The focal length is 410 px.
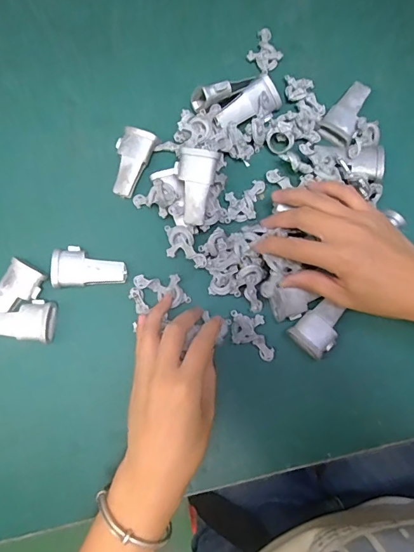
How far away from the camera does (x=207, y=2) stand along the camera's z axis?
1.432ft

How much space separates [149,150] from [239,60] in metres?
0.133

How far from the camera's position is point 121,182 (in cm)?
38.6

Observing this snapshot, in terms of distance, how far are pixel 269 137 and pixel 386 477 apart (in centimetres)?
38.6

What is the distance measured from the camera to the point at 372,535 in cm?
26.1

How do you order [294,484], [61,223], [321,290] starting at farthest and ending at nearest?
[294,484] > [61,223] > [321,290]

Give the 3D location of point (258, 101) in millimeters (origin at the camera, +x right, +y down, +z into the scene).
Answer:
(48, -161, 380)

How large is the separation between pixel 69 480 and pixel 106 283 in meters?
0.172

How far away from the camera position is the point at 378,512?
1.323ft

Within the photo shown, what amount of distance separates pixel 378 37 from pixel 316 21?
0.065 meters

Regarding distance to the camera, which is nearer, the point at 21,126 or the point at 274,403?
the point at 274,403

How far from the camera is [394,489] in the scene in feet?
1.473

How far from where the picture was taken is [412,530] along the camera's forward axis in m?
0.254

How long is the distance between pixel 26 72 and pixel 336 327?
39.5 centimetres

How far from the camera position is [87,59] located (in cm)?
42.3

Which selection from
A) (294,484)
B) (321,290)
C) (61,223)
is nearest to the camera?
(321,290)

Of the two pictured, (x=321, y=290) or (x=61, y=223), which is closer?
(x=321, y=290)

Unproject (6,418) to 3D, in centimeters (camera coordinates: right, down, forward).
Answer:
(-17.8, 12.7, 36.6)

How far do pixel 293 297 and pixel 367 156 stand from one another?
14.9cm

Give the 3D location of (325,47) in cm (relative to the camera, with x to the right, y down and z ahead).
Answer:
(12.1, -23.3, 42.0)

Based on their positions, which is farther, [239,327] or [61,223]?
[61,223]

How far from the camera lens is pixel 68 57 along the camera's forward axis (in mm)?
425

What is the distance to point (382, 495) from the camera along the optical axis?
0.450 meters
